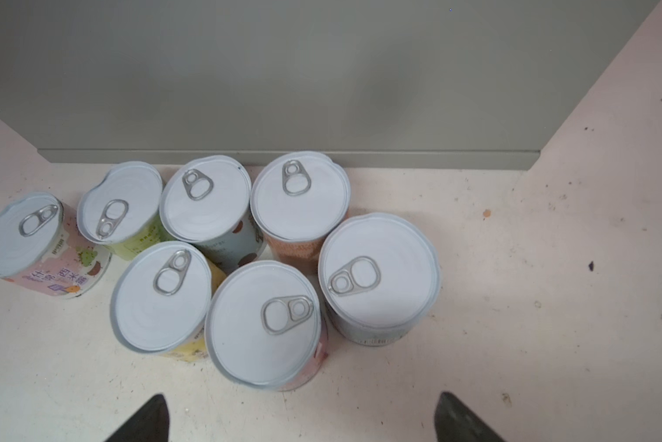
Q: Tell me whether the jaws would still fall short of the pink can at [32, 249] once pushed 33 centimetres along their axis. (yes/no)
A: no
Q: how far to the short white-lidded can at [380, 265] from the fingertips
A: The short white-lidded can at [380, 265] is 11.4 centimetres away.
Q: How far should you strafe to line up with the pink can at [32, 249]?
A: It's 21.2 centimetres to the left.
